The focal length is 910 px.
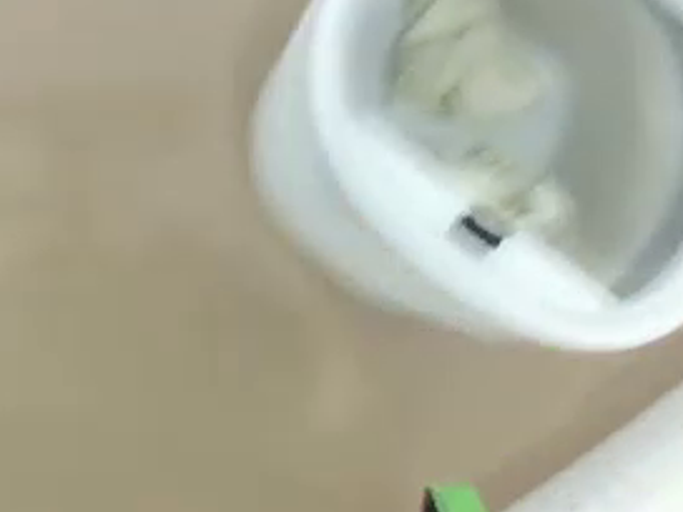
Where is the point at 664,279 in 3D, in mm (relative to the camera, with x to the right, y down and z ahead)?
(90, 7, 244)

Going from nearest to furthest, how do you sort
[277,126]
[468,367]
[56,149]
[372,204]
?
[372,204], [277,126], [56,149], [468,367]

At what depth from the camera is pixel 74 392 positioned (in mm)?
333

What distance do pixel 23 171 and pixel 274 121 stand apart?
0.332ft

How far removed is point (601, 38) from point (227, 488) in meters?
0.22

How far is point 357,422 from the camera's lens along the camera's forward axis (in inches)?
14.03

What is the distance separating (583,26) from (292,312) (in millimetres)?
156

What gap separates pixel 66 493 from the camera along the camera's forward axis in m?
0.33

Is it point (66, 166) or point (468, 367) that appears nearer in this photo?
point (66, 166)

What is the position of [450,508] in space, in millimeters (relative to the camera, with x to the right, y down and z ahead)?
(17, 37, 130)

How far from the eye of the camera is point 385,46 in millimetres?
342

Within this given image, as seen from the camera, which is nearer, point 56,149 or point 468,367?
point 56,149

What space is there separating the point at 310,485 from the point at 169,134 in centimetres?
14.8

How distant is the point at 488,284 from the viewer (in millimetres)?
227

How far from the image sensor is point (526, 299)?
22.7cm

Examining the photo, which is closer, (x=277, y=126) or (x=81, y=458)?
(x=277, y=126)

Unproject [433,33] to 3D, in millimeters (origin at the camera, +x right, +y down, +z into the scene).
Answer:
(36, -84, 339)

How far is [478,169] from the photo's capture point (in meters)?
0.35

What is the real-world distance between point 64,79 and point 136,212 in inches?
2.32

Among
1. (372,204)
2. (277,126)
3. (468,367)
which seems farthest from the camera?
(468,367)

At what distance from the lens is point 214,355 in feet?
1.13

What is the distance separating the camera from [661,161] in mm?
307
